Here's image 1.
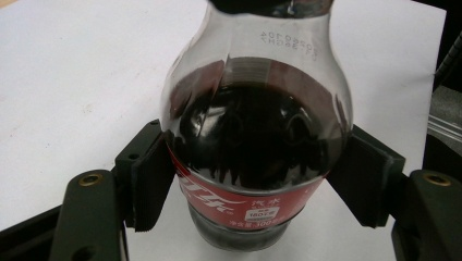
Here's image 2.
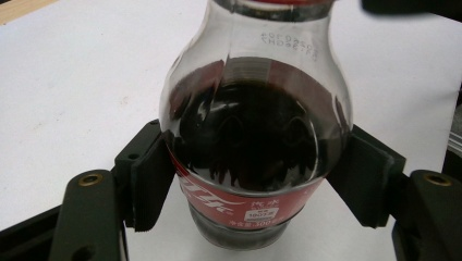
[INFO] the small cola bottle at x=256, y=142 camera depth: 2.7 inches
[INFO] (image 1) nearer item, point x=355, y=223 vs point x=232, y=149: point x=232, y=149
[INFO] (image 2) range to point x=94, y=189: 2.6 inches
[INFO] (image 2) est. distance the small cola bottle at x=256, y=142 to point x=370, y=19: 14.0 inches
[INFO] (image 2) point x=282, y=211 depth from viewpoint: 3.3 inches
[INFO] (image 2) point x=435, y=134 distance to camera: 8.9 inches
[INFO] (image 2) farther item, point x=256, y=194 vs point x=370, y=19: point x=370, y=19
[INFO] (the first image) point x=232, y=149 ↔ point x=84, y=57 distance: 10.1 inches
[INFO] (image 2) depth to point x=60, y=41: 11.1 inches
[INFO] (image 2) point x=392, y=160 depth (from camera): 3.0 inches
